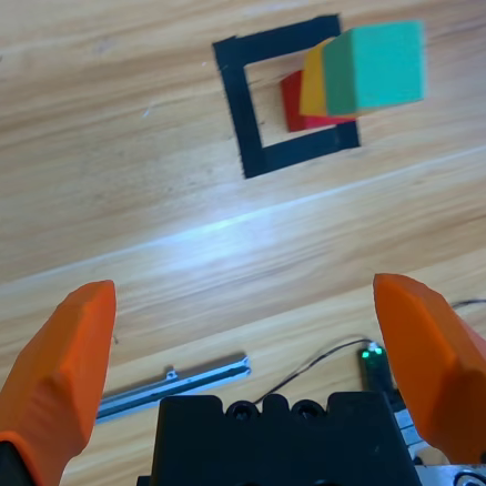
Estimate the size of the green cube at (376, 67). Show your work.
Real size ≈ 5.4 cm
Edge pixels: (325, 71), (424, 64)
Size in the image = √((424 − 325)² + (71 − 64)²) = 99 px
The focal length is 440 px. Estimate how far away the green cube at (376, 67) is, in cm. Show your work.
Depth = focal length × real size / size in the image = 440 × 5.4 / 99 = 24.0 cm
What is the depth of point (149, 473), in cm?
38.5
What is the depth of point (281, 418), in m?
0.072
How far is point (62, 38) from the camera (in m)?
0.303
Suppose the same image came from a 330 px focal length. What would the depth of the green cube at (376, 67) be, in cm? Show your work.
Depth = focal length × real size / size in the image = 330 × 5.4 / 99 = 18.0 cm
